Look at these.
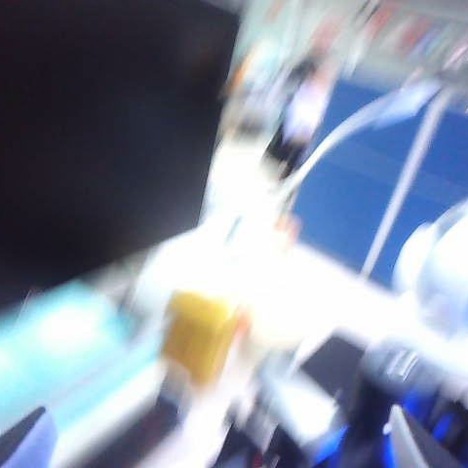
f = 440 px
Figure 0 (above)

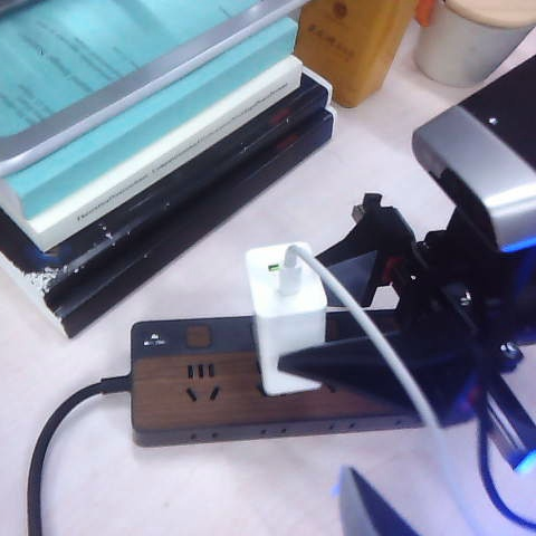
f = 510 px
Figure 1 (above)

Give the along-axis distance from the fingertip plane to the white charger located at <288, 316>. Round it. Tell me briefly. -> Around 12 centimeters to go.
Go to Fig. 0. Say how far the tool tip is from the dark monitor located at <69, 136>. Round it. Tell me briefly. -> Around 31 centimeters, I'd say.
